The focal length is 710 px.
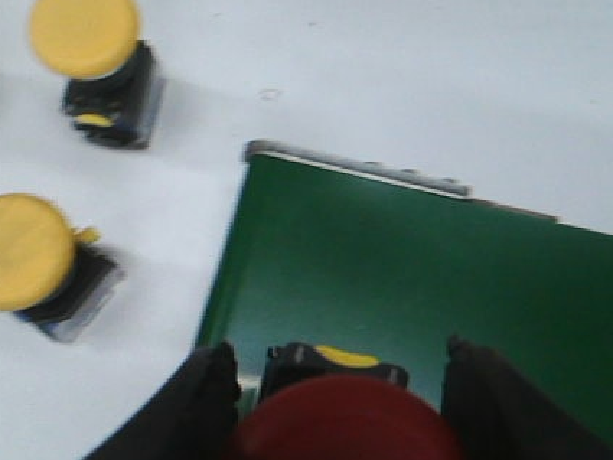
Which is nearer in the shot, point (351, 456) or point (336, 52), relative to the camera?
point (351, 456)

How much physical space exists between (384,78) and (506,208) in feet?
0.365

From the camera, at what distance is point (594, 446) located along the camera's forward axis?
0.280 ft

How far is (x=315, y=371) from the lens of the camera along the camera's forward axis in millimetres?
133

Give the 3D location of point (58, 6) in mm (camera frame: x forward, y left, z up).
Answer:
(253, 86, 78)

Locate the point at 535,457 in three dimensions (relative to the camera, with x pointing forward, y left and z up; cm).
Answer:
(8.4, -2.8, -2.7)

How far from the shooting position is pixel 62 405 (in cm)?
29.1

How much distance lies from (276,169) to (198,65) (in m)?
0.108

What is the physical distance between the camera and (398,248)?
24.0 centimetres

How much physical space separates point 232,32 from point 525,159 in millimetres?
149

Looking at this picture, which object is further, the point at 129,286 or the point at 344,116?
the point at 344,116

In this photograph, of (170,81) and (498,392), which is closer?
(498,392)

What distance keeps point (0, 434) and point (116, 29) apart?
164mm

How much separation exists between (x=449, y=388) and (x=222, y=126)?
22.1 centimetres

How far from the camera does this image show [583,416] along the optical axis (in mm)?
228

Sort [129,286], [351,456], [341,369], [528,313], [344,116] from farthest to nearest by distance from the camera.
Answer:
[344,116] → [129,286] → [528,313] → [341,369] → [351,456]

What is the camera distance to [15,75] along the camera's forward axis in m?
0.326

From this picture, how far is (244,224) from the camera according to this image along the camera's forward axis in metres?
0.242

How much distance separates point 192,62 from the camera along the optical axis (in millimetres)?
330

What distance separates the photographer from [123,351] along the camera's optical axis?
297mm

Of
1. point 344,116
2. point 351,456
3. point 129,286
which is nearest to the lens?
point 351,456

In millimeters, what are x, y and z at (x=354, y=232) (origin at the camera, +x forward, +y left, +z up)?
(241, -16, -1)

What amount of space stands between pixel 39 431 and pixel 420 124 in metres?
0.208
